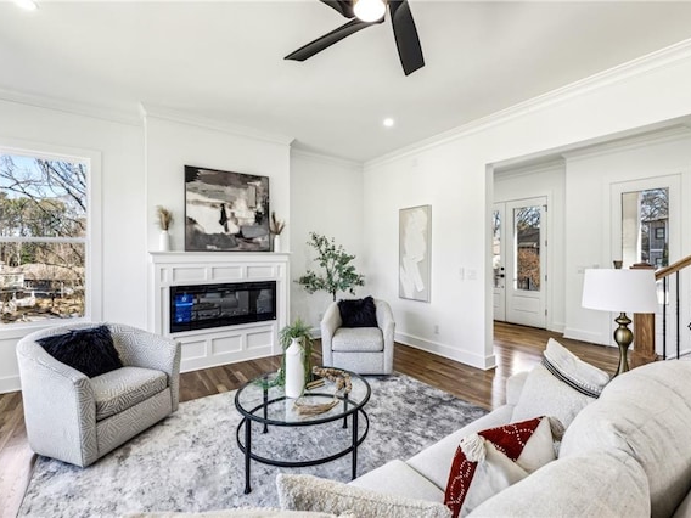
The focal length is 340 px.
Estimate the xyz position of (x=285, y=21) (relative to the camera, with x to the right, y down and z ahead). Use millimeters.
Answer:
(-395, -1576, 2286)

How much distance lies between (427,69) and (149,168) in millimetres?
3013

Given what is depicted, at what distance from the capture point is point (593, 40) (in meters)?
2.39

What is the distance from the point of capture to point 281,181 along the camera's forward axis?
4570mm

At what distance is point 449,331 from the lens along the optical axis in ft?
14.3

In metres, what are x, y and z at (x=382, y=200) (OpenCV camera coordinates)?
(0.59, -0.93, 5.41)

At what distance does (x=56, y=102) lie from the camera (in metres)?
3.52

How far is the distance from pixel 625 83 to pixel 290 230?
3885 mm

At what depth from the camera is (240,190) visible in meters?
4.24

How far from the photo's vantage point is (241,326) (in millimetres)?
4215

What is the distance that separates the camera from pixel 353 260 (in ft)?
18.8

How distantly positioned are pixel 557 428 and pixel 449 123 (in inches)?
140

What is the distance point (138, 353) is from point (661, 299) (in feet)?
19.4

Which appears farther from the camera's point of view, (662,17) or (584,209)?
(584,209)

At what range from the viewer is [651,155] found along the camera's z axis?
4.35 metres

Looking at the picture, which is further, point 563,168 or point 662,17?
point 563,168

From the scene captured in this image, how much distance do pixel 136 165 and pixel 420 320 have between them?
4002 mm

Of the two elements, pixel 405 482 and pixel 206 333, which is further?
pixel 206 333

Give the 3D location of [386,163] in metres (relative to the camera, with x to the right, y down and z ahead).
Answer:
(0.64, -1.49, 5.32)

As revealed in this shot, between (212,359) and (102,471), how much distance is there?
193 centimetres

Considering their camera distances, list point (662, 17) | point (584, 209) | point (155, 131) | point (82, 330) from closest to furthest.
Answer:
point (662, 17) < point (82, 330) < point (155, 131) < point (584, 209)

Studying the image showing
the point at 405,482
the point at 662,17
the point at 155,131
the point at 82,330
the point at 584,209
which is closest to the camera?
the point at 405,482

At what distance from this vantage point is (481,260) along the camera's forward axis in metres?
3.95
